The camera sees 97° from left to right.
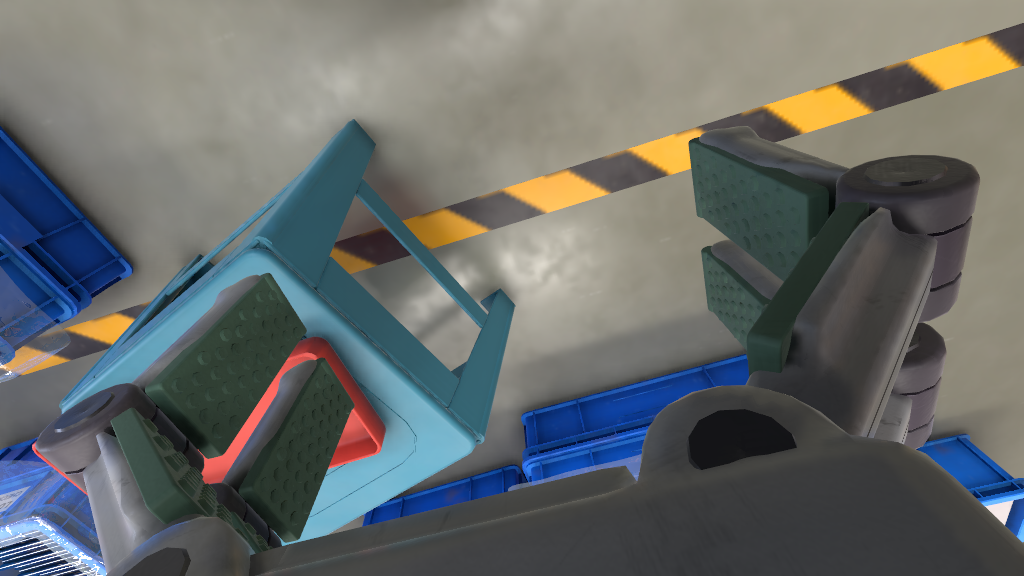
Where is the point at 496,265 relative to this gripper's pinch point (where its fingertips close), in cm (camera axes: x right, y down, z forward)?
(-1.7, -3.1, 48.2)

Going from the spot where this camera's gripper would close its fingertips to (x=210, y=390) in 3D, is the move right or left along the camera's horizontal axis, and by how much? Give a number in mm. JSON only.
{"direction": "left", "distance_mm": 58}

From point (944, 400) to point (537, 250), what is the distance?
746 mm

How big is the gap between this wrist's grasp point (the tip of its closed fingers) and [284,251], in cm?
25.5

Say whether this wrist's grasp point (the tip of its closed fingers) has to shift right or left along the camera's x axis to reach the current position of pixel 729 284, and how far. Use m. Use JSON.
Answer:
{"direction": "right", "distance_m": 0.057}

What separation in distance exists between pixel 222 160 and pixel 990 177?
0.94 meters

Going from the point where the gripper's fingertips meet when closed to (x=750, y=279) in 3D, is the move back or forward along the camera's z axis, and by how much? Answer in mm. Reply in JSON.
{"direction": "back", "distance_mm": 23}

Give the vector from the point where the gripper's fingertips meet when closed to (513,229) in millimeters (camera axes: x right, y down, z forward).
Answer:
(6, -76, 459)

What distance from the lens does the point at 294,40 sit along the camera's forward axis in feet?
1.57

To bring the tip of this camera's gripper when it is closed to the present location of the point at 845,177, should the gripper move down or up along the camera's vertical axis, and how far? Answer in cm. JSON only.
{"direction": "up", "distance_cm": 1.7}

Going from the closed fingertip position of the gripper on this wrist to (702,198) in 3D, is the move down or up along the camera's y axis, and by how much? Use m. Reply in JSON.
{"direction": "up", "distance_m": 0.023}

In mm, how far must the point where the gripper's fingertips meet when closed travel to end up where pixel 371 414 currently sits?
283

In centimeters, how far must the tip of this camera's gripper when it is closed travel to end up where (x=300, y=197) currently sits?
30.1

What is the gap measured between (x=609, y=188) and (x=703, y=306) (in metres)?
0.23

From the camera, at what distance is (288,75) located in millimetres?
493

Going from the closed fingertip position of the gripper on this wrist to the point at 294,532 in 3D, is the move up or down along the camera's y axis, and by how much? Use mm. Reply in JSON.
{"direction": "down", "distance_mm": 56}

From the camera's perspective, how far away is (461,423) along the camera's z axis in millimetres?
403

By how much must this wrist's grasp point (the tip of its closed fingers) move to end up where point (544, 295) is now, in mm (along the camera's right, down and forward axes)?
(49, 10, 507)

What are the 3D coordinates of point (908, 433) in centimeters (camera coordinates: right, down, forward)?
(7.0, 2.6, 8.1)

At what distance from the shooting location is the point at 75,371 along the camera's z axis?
66.5cm
